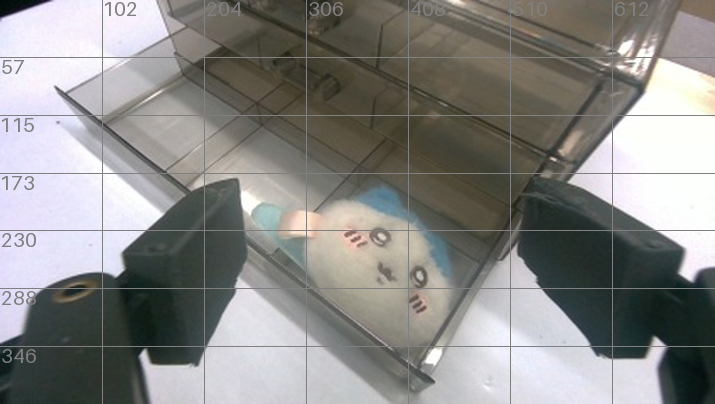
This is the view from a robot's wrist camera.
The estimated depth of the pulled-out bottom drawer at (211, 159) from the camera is 0.20 m.
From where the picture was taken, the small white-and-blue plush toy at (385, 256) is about 0.14 m away.
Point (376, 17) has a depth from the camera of 0.13 m.
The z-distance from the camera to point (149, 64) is 0.22 m.
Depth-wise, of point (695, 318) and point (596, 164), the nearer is point (695, 318).
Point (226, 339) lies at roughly 0.15 m from the camera.
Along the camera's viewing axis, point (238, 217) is 0.09 m out.
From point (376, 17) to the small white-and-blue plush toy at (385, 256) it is 0.09 m.
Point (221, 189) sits 0.09 m from the camera.
